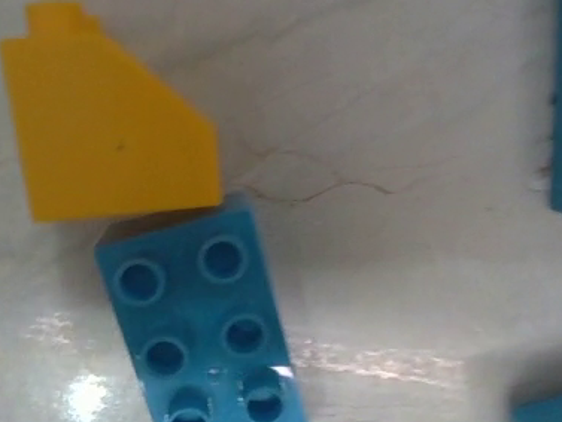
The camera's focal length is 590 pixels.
How much jaw opening does the yellow-orange lego at pixel x=115, y=143 require? 0.03 m.
Along the viewing direction, how far away is the blue brick at pixel x=187, y=284? 0.11 m.
How far does the camera sit from the yellow-orange lego at pixel x=115, y=143? 0.09 m.
